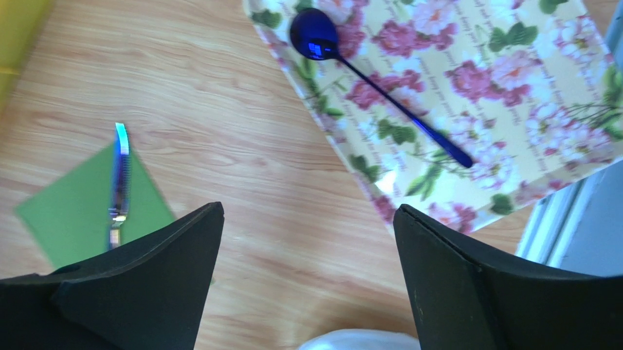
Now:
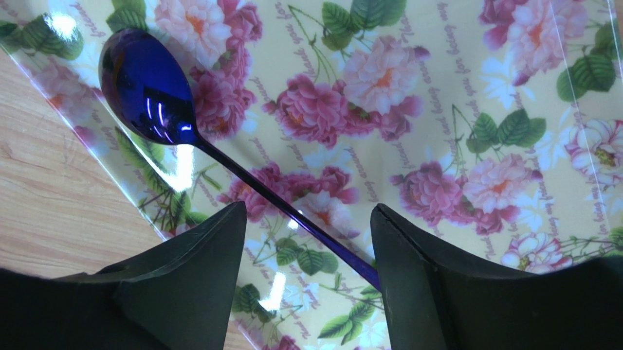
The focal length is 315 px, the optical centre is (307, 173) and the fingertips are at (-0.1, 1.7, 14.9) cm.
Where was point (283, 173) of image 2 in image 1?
[381, 77]
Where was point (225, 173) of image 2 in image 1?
[348, 81]
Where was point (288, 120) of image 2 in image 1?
[383, 45]
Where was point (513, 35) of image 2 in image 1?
out of view
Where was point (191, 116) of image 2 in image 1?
[335, 48]
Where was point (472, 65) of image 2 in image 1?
[485, 1]
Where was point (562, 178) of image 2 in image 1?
[556, 63]
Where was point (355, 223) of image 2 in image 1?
[425, 106]
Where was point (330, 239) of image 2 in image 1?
[411, 117]
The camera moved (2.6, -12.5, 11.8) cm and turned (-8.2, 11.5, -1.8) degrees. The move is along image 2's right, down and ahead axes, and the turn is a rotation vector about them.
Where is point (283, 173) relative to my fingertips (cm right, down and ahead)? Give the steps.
Match in image 1: (381, 77)
Lens distortion: small
Corrected for the turn = (381, 77) rotated by (8.2, -11.5, 1.8) degrees = (322, 30)
Disparity in y = 30 - 173 = -143 px
Pixels from centre = 30 - 173 = -143 px
Depth = (focal length × move down - pixels from centre × move ahead) / disparity = (315 × (-12.5) - (-143) × 11.8) / (-143) = (-3937.5 - (-1687.4)) / (-143) = -2250.1 / (-143) = 15.7 cm
Right of the camera = (x - centre x) × depth / focal length = (283 - 307) × 15.7 / 315 = -1.2 cm
Down from the camera = (y - centre y) × depth / focal length = (173 - 173) × 15.7 / 315 = 0.0 cm
Offset = (right, down, depth) - fingertips = (-1.2, 0.0, 15.7) - (-0.1, 1.7, 14.9) = (-1.1, -1.7, 0.8) cm
Between the fingers? no
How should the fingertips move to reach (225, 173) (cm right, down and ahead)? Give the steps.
Match in image 1: (348, 81)
Lens distortion: small
Corrected for the turn = (348, 81) rotated by (8.2, -11.5, 1.8) degrees = (289, 31)
Disparity in y = 31 - 173 = -142 px
Pixels from centre = 31 - 173 = -142 px
Depth = (focal length × move down - pixels from centre × move ahead) / disparity = (315 × (-12.5) - (-142) × 11.8) / (-142) = (-3937.5 - (-1675.6)) / (-142) = -2261.9 / (-142) = 15.9 cm
Right of the camera = (x - centre x) × depth / focal length = (225 - 307) × 15.9 / 315 = -4.1 cm
Down from the camera = (y - centre y) × depth / focal length = (173 - 173) × 15.9 / 315 = 0.0 cm
Offset = (right, down, depth) - fingertips = (-4.1, 0.0, 15.9) - (-0.1, 1.7, 14.9) = (-4.0, -1.7, 1.0) cm
Between the fingers? no
